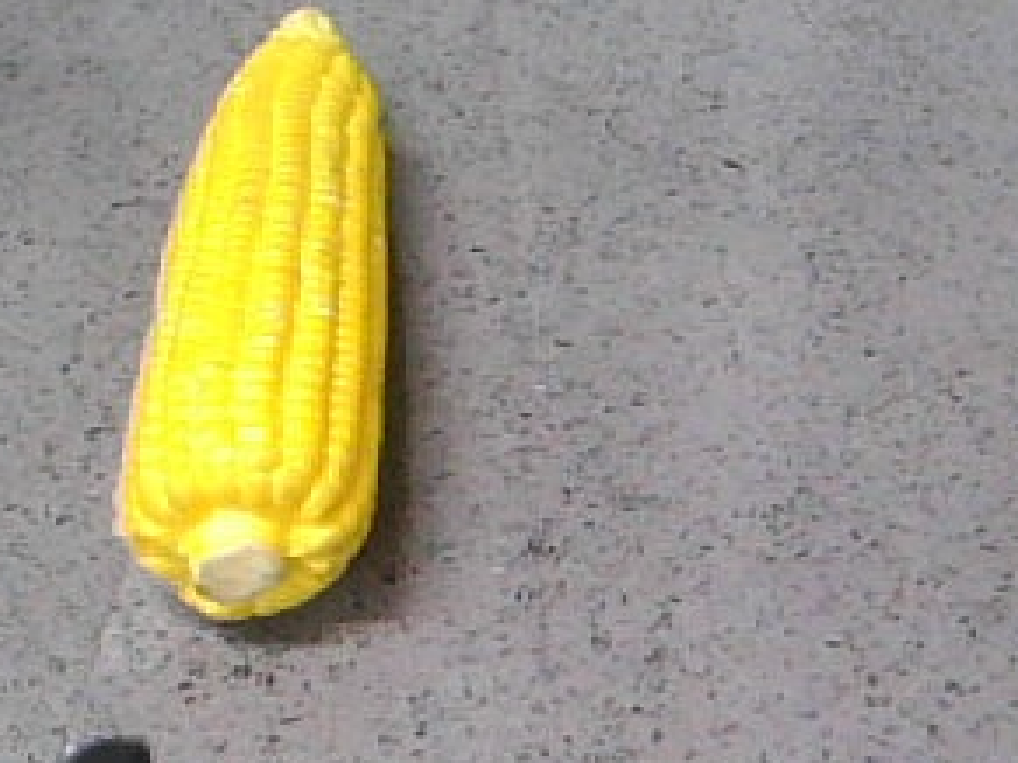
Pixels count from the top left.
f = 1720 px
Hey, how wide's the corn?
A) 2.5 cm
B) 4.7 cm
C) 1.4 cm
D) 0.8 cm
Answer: B
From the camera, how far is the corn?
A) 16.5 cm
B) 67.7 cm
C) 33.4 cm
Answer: C
